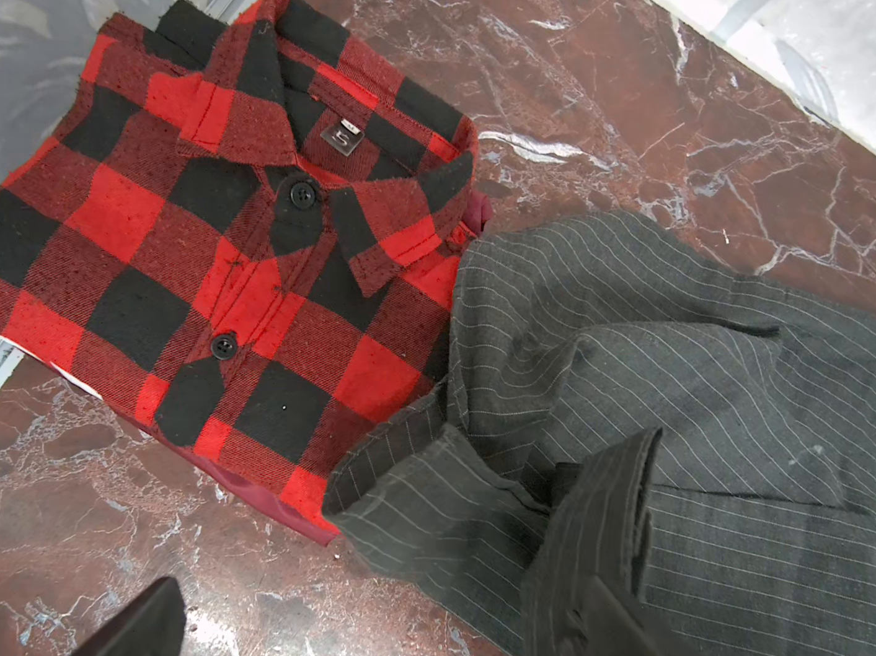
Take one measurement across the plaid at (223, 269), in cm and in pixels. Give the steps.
Physical span ~ 23.6 cm
Edges: (129, 418), (366, 46)
Span in the image = sqrt((366 - 129)**2 + (418 - 46)**2) = 441 px
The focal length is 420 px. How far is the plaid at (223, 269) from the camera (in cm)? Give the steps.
Depth = focal length * physical span / span in the image = 420 * 23.6 / 441 = 22.5 cm
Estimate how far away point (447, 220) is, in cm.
25.0
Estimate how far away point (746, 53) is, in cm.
38.0
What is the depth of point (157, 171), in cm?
21.6
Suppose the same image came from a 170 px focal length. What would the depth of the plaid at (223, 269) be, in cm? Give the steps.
Depth = focal length * physical span / span in the image = 170 * 23.6 / 441 = 9.1 cm
